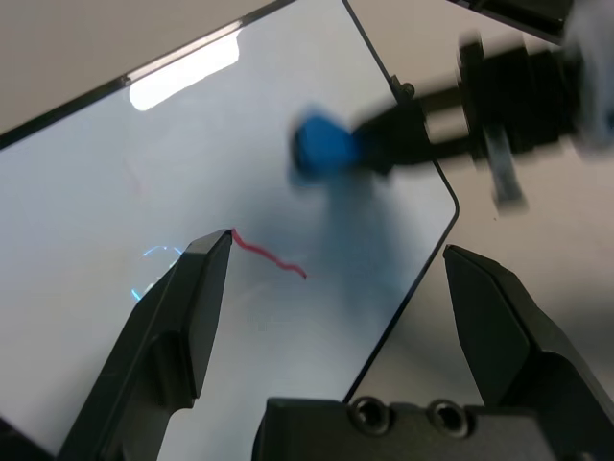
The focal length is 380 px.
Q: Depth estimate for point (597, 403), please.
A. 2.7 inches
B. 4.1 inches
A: A
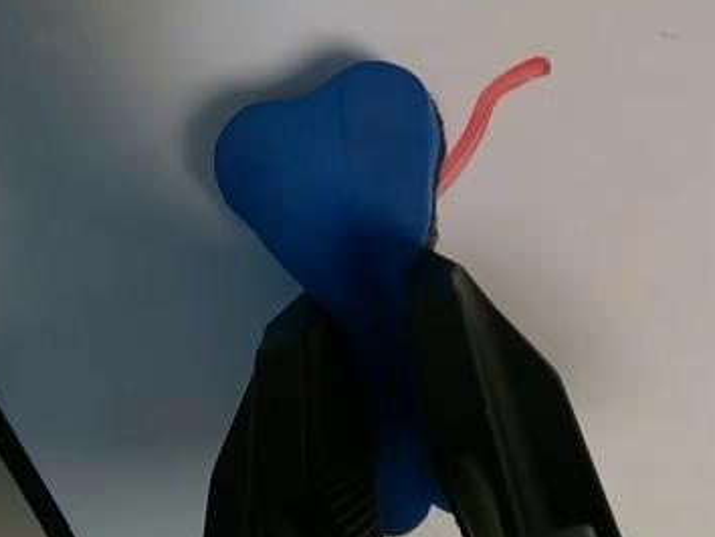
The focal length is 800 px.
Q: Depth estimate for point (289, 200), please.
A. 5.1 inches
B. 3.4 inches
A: A
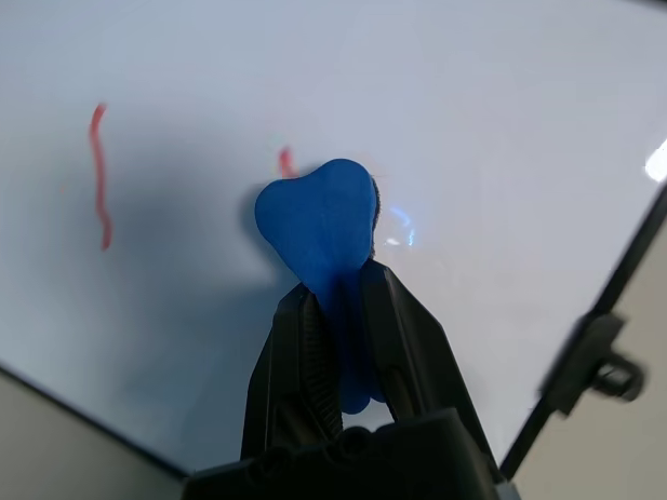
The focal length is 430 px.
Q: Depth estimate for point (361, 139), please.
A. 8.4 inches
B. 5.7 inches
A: B
